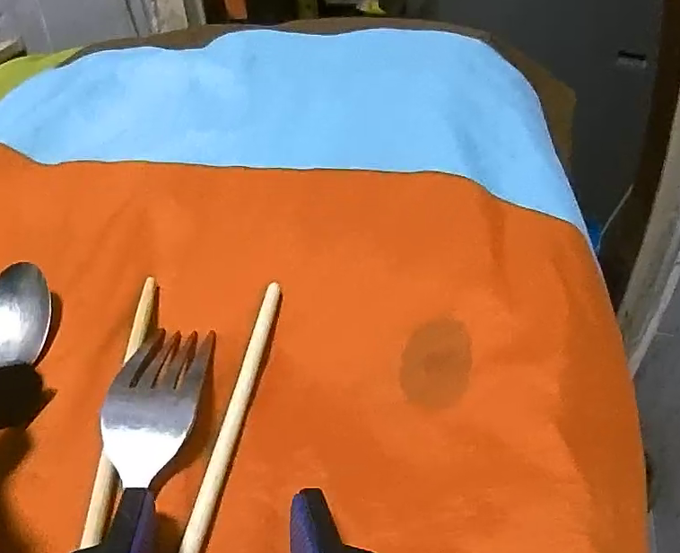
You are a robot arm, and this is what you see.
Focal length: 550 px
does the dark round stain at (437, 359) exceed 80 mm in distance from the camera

yes

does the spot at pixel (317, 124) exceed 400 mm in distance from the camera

no

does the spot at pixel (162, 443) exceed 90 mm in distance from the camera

yes

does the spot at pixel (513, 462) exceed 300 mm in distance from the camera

no

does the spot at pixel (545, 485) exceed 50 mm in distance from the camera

yes

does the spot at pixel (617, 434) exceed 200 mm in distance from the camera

no

